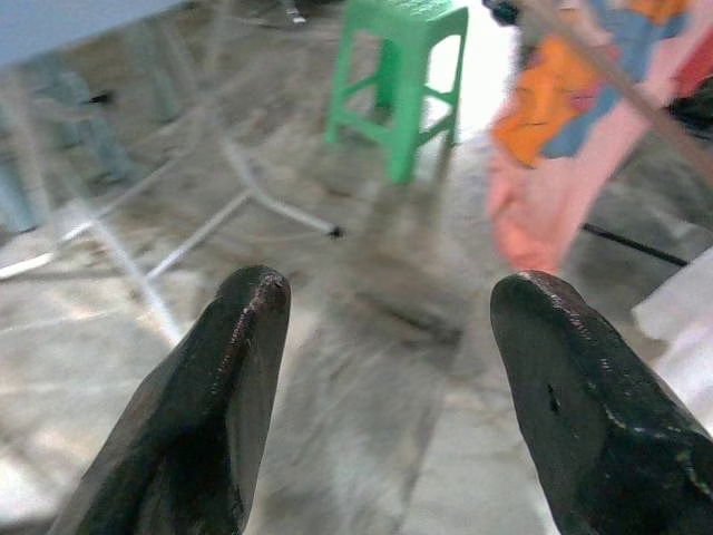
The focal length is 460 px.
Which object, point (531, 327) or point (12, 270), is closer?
point (531, 327)

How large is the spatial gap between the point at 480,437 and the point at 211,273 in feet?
2.193

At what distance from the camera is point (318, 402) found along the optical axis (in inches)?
33.81

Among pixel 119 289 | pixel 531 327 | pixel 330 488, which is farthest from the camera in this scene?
pixel 119 289

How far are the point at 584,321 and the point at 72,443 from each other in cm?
96.2

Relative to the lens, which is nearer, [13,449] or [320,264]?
[13,449]

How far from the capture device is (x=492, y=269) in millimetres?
1107

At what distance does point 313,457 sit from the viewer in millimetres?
803

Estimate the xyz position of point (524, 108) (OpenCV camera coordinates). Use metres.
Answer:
(0.216, -0.208, 0.601)

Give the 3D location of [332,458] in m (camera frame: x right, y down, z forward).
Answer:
(-0.051, 0.343, 0.803)

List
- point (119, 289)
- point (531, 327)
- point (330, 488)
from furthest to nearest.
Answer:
point (119, 289) → point (330, 488) → point (531, 327)

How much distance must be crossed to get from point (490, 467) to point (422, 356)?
0.788 feet

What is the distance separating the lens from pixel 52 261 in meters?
1.043

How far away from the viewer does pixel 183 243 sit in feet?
3.568

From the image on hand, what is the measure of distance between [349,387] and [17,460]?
591 millimetres

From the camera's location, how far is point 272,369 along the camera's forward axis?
8.9cm

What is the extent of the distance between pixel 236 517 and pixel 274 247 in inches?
41.25

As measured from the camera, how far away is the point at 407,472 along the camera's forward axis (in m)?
0.800

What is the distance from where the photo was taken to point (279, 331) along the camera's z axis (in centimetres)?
9.6

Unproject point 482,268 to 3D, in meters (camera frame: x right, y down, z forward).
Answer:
(0.297, 0.006, 1.109)

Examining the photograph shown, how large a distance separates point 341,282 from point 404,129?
18.64 inches

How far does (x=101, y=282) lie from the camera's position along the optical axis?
1009 millimetres
